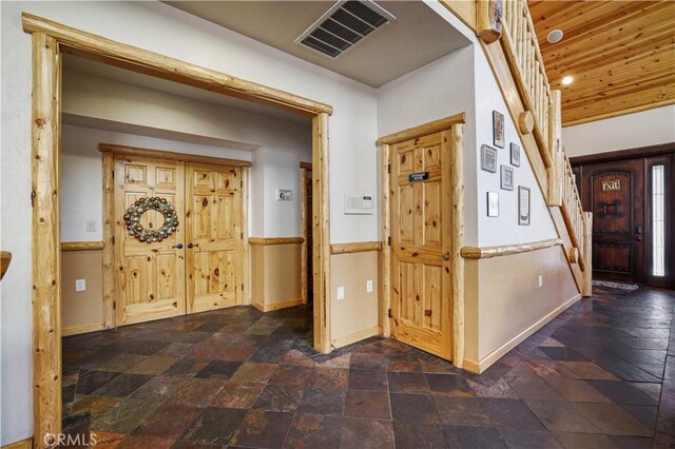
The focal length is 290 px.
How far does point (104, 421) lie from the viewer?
178 centimetres

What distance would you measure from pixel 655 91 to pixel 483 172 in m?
5.02

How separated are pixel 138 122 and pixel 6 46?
5.93 feet

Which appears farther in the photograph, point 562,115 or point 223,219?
point 562,115

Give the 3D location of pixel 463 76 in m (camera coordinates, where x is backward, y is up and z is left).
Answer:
(-2.39, 1.23, -1.04)

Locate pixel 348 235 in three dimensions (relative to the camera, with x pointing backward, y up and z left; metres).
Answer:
(-2.89, -0.11, -0.11)

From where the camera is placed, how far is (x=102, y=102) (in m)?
3.00

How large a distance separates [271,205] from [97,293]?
2.25 metres

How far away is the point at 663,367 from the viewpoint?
7.72ft

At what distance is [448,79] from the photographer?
8.21 feet

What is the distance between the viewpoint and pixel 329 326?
2730 mm

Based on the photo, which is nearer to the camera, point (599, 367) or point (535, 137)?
point (599, 367)

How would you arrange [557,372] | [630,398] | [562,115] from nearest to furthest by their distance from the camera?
[630,398]
[557,372]
[562,115]

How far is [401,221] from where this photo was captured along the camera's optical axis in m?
2.94

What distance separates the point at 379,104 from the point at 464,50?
0.97 metres

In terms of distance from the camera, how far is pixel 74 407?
191 cm

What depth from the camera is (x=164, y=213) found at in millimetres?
3744

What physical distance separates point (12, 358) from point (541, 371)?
345 centimetres

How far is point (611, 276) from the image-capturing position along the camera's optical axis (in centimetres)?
554

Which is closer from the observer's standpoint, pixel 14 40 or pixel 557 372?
pixel 14 40

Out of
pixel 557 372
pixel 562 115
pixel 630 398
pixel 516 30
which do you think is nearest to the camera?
pixel 630 398

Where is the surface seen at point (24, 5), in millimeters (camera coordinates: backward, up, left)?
(-1510, 1142, 1632)

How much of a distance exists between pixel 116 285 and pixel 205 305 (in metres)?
1.06
